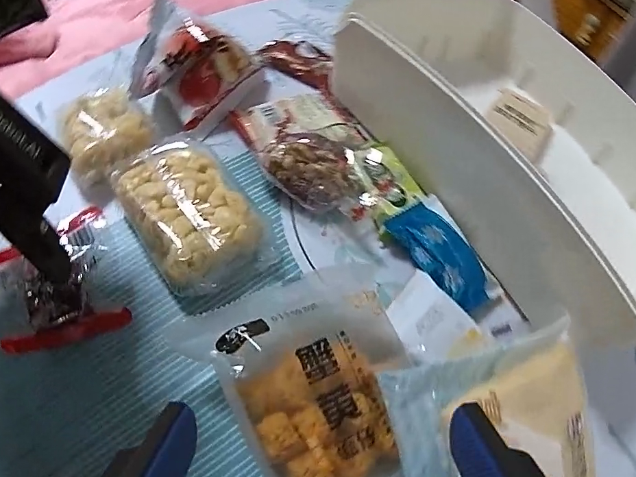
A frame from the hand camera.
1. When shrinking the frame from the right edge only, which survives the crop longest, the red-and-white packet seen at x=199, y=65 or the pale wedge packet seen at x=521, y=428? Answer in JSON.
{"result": "the red-and-white packet"}
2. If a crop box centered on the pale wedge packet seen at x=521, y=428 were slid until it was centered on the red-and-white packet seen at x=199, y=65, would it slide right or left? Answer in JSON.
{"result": "left"}
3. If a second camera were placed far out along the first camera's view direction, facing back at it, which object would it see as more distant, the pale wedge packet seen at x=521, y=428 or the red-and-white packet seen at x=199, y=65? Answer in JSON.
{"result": "the pale wedge packet"}
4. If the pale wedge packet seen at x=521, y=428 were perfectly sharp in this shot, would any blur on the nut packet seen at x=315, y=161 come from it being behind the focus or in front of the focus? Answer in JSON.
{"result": "behind the focus"}
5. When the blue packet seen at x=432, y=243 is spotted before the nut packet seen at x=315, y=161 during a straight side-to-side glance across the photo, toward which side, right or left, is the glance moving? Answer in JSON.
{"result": "left"}
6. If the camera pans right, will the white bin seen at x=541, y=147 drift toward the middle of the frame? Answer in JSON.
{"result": "yes"}
